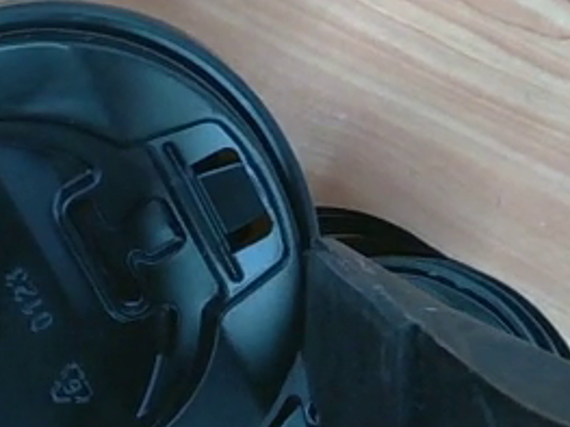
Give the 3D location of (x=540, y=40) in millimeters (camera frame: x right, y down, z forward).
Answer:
(70, -49, 280)

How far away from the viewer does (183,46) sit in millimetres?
138

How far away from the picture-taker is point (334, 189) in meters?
0.273

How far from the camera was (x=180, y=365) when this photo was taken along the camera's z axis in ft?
0.479

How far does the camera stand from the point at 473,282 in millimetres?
213

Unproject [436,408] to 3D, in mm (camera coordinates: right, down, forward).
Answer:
(14, 19, 98)

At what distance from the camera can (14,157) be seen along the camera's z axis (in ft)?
0.437

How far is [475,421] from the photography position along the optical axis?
89 mm

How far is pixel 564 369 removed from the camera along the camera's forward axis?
10.1 cm

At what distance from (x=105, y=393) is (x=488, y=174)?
0.547 feet

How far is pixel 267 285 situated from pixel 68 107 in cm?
4.1

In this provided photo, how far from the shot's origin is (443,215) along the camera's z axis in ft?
0.924

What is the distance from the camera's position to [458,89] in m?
0.277

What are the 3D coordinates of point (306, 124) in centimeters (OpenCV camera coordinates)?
(0.5, -2.5, 26.8)
